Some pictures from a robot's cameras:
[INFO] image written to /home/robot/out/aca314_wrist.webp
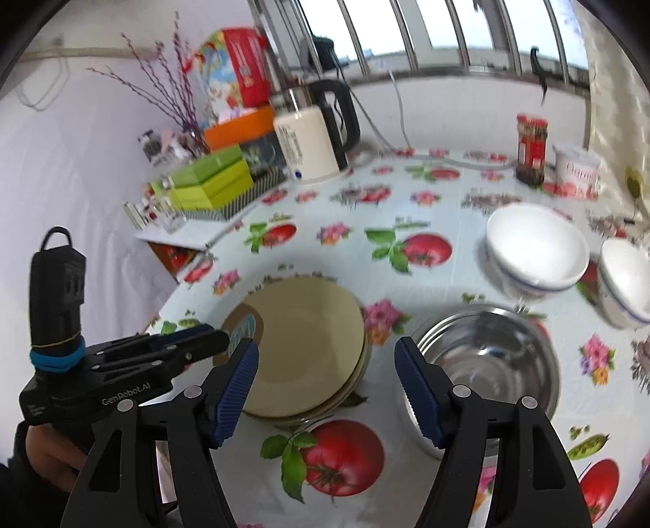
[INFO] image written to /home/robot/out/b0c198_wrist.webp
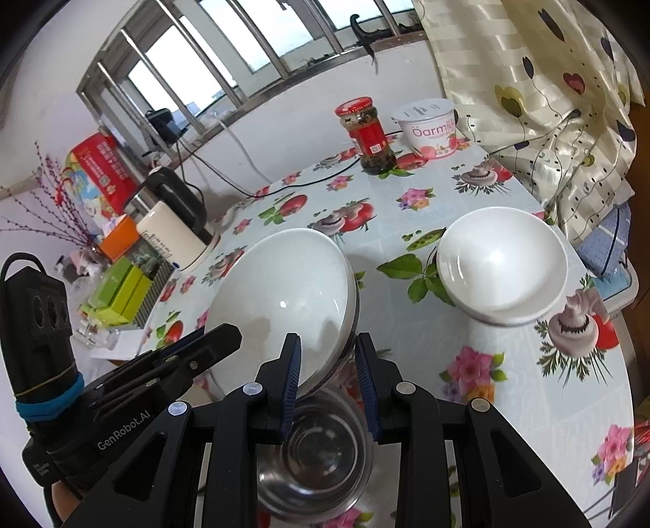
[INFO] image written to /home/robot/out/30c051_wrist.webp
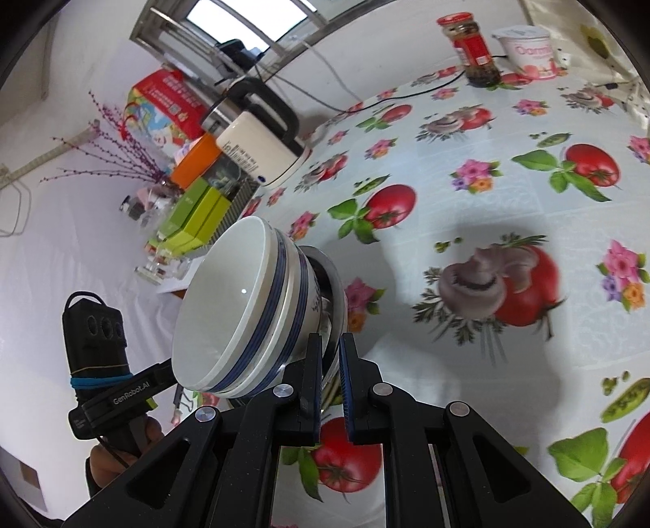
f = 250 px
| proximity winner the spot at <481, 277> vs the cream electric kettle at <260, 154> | The spot at <481, 277> |
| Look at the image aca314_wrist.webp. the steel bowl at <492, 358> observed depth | 171 mm |
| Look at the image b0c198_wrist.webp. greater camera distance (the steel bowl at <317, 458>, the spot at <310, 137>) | The spot at <310, 137> |
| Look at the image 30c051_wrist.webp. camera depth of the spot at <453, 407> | 62 mm |
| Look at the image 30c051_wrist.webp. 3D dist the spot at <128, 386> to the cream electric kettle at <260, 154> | 482 mm |
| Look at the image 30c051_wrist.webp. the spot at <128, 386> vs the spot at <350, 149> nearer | The spot at <128, 386> |
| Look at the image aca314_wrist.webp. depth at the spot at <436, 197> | 381 mm |
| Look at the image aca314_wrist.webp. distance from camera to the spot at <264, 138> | 641 mm |
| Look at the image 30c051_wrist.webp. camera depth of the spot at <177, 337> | 149 mm |
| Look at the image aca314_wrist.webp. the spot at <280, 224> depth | 449 mm |
